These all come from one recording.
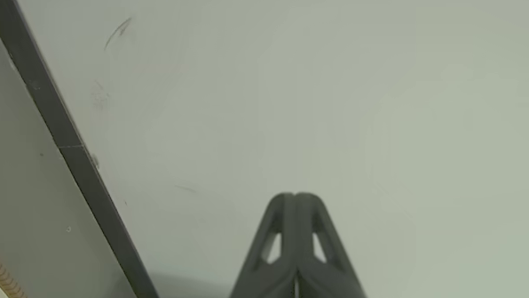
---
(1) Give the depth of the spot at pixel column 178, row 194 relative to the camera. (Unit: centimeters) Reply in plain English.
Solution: Looks like 73.0 centimetres.
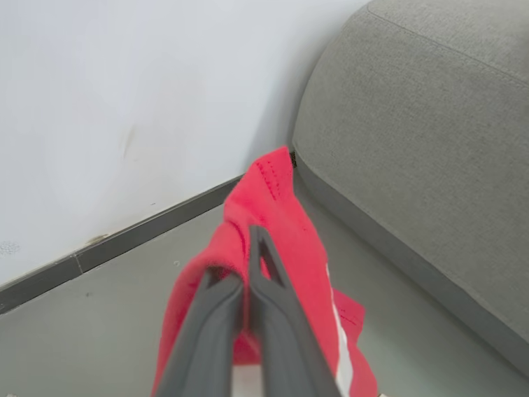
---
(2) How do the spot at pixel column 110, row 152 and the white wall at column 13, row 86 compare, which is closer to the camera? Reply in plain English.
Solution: The white wall at column 13, row 86, it seems.
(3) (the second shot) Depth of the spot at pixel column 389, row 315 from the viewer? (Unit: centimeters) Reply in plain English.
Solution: Roughly 50.1 centimetres from the viewpoint.
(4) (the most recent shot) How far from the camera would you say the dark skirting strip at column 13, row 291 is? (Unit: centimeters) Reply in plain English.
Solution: Its depth is about 40.4 centimetres.
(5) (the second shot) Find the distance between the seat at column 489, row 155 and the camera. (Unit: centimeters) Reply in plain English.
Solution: Its depth is about 33.6 centimetres.
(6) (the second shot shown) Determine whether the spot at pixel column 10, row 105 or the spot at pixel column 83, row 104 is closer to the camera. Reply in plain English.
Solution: The spot at pixel column 10, row 105 is nearer.
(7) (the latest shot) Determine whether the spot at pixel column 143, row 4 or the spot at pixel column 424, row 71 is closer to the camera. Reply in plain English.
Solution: Going with the spot at pixel column 143, row 4.
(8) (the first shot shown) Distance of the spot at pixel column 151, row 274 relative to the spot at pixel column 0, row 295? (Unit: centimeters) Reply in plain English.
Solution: 42.8 centimetres
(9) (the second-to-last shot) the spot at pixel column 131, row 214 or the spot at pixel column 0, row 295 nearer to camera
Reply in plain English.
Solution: The spot at pixel column 0, row 295 is closest.
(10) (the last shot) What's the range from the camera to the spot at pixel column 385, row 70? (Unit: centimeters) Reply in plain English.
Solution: It's roughly 38.6 centimetres from the lens.
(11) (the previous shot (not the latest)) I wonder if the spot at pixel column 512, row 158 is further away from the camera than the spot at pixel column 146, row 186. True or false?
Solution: False
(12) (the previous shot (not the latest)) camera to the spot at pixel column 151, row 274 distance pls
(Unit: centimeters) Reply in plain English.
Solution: Its depth is about 84.0 centimetres.
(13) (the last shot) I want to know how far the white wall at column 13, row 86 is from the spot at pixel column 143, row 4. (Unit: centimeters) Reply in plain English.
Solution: 13.3 centimetres
